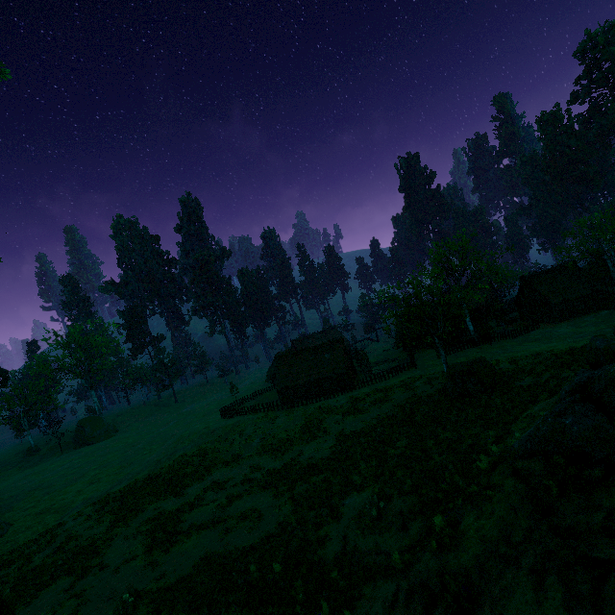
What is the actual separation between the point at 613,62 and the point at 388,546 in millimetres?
110443

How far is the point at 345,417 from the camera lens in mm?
31109

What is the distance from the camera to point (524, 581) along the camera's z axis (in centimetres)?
503

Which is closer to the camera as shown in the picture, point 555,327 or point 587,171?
point 555,327

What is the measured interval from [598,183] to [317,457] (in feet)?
310

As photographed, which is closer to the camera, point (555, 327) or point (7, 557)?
point (7, 557)

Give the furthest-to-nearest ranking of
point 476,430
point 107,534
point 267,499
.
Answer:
point 107,534 → point 267,499 → point 476,430

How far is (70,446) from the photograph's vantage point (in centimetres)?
5997

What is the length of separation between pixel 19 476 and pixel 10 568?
3815 cm

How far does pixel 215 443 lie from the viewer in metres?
33.9

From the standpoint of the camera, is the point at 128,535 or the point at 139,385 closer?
the point at 128,535

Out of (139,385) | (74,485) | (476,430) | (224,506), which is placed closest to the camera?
(476,430)

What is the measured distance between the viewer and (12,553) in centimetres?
2422

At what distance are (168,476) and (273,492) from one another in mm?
16664

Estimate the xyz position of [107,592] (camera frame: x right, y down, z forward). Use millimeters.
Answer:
(-9580, 13623, 14703)

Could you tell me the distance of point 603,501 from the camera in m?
5.14

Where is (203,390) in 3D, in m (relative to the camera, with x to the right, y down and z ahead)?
(-26.38, 21.03, 77.81)

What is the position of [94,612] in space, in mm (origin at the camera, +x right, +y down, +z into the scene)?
(-9301, 13333, 13438)

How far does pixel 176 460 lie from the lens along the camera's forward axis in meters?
33.1

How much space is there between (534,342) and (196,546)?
43542 mm

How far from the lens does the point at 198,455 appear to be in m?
32.5

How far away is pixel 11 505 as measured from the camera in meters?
35.2

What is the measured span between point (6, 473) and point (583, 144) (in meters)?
139
